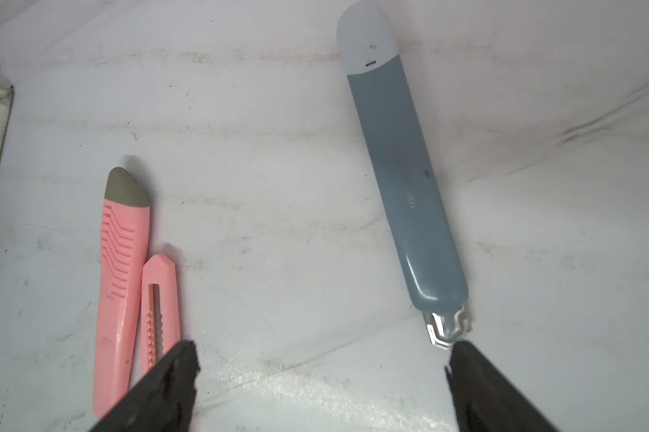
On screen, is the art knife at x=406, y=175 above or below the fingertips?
above
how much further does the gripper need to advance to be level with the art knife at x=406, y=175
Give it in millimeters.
83
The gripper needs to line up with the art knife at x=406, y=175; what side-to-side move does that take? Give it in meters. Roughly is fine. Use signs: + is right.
0.04
